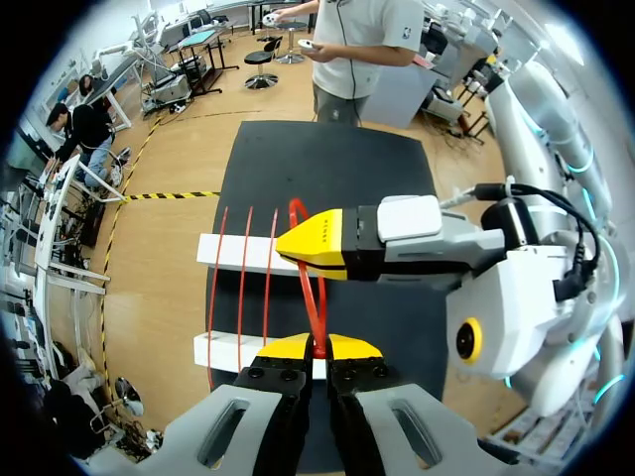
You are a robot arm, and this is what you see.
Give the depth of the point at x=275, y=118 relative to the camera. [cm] ~158.1 cm
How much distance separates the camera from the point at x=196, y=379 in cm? ~100.6 cm
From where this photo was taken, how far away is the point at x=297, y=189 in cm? ~57.4 cm
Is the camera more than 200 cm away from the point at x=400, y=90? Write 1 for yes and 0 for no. 0
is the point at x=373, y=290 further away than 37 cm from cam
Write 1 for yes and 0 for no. 1
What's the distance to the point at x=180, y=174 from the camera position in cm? ~135.0 cm
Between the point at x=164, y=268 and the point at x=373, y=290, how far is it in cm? ~139.6 cm
